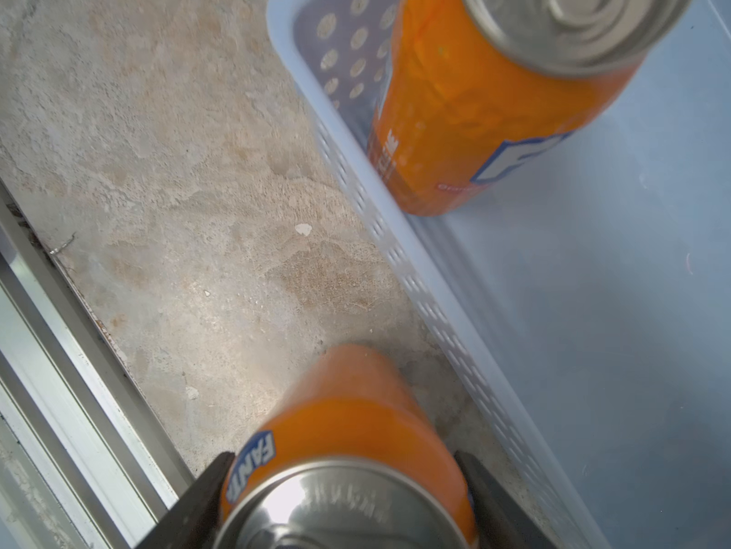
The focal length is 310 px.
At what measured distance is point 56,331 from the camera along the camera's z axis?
0.167m

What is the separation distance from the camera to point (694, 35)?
202mm

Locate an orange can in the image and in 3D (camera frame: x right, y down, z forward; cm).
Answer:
(346,428), at (-0.4, 3.1, 6.4)

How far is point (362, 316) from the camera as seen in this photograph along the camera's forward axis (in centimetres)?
18.4

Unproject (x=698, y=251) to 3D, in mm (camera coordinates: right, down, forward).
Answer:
(197, -12, 200)

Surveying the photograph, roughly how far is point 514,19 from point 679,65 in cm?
20.9

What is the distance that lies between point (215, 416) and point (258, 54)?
0.202 meters

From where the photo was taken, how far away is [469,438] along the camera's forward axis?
186 mm

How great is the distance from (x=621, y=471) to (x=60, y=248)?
357 mm

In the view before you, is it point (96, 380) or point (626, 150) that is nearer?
point (96, 380)

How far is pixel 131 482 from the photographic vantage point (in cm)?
16.8

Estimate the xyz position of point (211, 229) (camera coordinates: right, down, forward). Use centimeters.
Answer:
(-9.2, -2.4, 17.8)

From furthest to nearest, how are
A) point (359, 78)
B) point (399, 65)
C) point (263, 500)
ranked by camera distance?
point (359, 78) > point (399, 65) > point (263, 500)

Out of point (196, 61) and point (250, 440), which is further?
point (196, 61)

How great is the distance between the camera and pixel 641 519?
189 millimetres

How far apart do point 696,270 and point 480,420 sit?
0.153 meters

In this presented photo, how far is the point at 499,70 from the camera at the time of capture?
0.245ft

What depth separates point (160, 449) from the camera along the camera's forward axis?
0.561 ft
